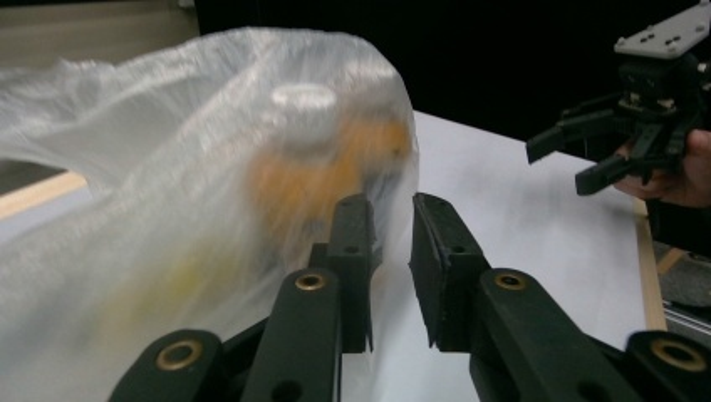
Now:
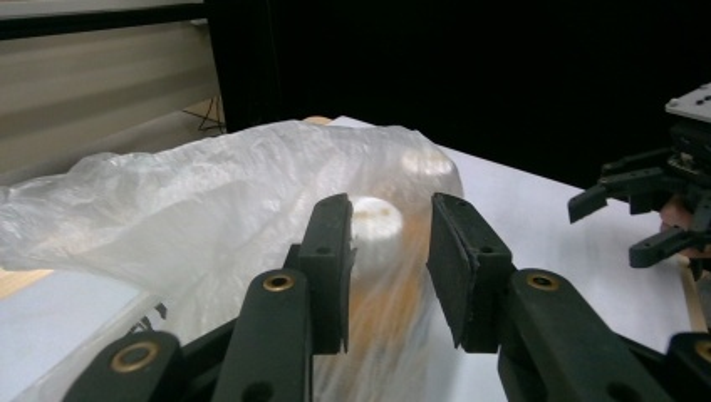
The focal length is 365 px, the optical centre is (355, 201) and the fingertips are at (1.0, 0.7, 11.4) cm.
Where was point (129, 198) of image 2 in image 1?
[91, 99]
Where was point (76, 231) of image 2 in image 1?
[36, 122]
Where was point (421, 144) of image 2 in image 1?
[364, 49]
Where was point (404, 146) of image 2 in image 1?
[347, 45]
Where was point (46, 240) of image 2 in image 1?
[7, 128]
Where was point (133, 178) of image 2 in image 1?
[94, 83]
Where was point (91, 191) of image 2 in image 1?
[52, 88]
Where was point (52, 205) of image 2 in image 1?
[15, 99]
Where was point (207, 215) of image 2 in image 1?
[163, 109]
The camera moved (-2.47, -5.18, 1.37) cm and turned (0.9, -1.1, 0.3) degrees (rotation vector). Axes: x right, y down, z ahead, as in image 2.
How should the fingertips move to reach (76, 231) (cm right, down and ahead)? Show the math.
In image 1: (36, 122)
Lens distortion: small
Corrected for the turn = (36, 122) rotated by (-0.9, 1.1, -0.3) degrees = (49, 131)
Shift in y = 131 - 231 = -100 px
Pixels from centre = 131 - 201 = -70 px
Depth = (focal length · move down - pixels from centre · move ahead) / shift = (365 · (-5.18) - (-70) · 1.37) / (-100) = (-1890.7 - (-95.9)) / (-100) = -1794.8 / (-100) = 17.9 cm
Right of the camera ≈ -13.9 cm
Down from the camera ≈ 1.5 cm
From the fingertips = (right, down, depth) - fingertips = (-13.9, 1.5, 17.9) - (1.0, 0.7, 11.4) = (-14.9, 0.8, 6.5) cm
Would the fingertips close on that exact spot? no
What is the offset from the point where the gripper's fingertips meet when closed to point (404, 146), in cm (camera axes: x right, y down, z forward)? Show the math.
In image 1: (347, 45)
Lens distortion: small
Corrected for the turn = (347, 45) rotated by (-0.9, 1.1, -0.3) degrees = (353, 52)
Shift in y = 52 - 146 = -94 px
Pixels from centre = 52 - 201 = -149 px
Depth = (focal length · move down - pixels from centre · move ahead) / shift = (365 · (-5.18) - (-149) · 1.37) / (-94) = (-1890.7 - (-204.13)) / (-94) = -1686.57 / (-94) = 17.9 cm
Right of the camera = (x - centre x) · depth / focal length = (404 - 355) · 17.9 / 365 = 2.4 cm
Down from the camera = (y - centre y) · depth / focal length = (146 - 201) · 17.9 / 365 = -2.7 cm
From the fingertips = (right, down, depth) - fingertips = (2.4, -2.7, 17.9) - (1.0, 0.7, 11.4) = (1.4, -3.4, 6.5) cm
Would the fingertips close on that exact spot? no
